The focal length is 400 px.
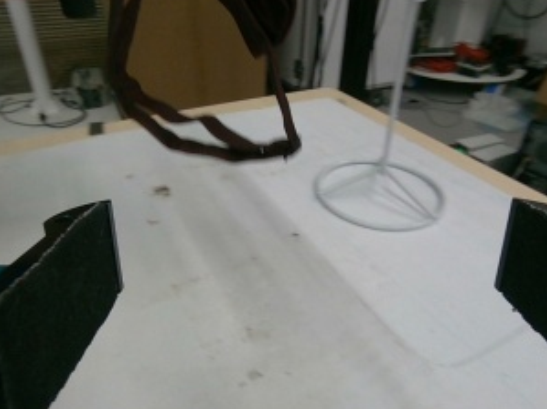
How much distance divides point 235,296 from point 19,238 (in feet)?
0.696

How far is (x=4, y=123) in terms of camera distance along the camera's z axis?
6.495 ft

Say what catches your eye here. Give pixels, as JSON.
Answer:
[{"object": "dangling band", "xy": [198, 134]}]

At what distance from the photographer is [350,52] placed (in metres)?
1.382

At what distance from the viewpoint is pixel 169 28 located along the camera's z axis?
1628 mm

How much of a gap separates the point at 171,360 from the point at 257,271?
100 millimetres

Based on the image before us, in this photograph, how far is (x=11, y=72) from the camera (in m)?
2.333

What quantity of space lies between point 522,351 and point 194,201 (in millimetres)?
304

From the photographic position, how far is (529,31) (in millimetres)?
2869

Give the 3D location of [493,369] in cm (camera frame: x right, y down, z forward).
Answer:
(14.2, 10.7, 26.1)

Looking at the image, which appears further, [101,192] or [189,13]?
[189,13]

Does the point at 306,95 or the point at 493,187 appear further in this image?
the point at 306,95

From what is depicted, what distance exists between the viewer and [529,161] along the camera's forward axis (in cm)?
145.2

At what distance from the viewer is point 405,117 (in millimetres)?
2402

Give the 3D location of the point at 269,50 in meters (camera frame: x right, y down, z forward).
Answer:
(-0.002, -0.075, 0.191)

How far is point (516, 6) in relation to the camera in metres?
2.870

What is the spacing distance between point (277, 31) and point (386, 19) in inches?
90.08

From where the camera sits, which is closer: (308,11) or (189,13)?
(189,13)
